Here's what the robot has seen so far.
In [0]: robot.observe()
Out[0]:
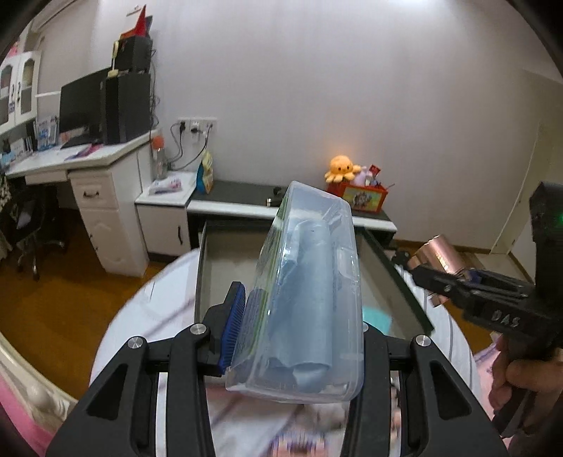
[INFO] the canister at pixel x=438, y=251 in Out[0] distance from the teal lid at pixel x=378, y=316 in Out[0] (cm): 13.0
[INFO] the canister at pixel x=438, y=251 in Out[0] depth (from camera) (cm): 14.7
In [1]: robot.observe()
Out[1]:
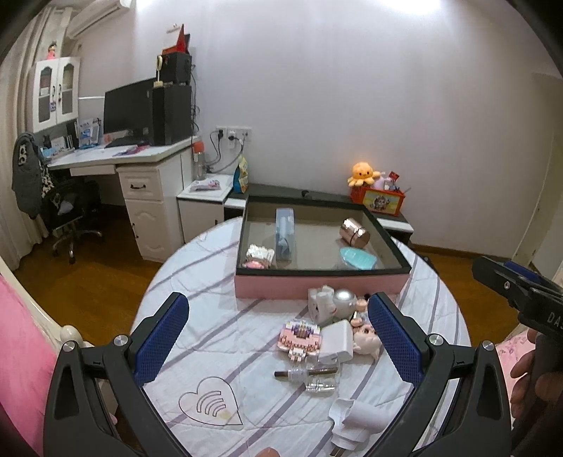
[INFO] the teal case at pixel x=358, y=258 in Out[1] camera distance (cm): 34.7
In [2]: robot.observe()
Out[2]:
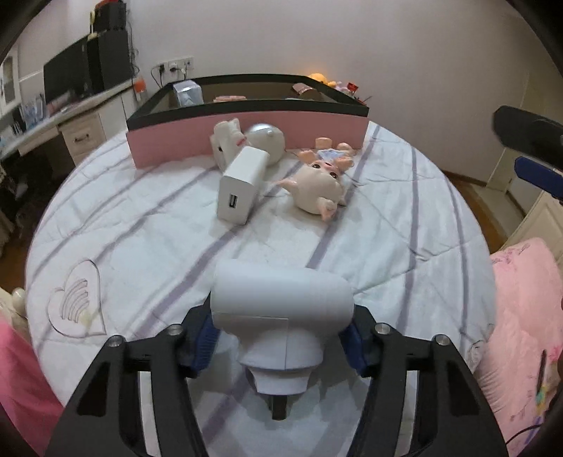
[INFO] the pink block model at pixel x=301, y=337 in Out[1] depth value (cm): 24.0
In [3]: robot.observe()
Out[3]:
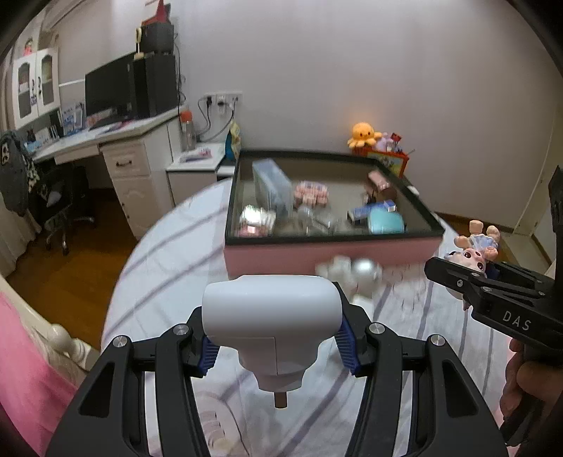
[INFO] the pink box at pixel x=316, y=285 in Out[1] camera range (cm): 30.0
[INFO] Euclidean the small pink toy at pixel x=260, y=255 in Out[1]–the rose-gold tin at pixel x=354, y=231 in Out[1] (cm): 20.1
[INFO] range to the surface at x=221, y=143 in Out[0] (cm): 118.6
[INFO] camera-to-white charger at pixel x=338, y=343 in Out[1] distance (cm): 22.0
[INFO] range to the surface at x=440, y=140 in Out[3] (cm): 116.7
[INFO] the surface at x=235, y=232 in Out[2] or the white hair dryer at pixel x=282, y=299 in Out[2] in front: white hair dryer at pixel x=282, y=299 in Out[2]
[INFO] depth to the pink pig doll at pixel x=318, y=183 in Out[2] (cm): 15.4
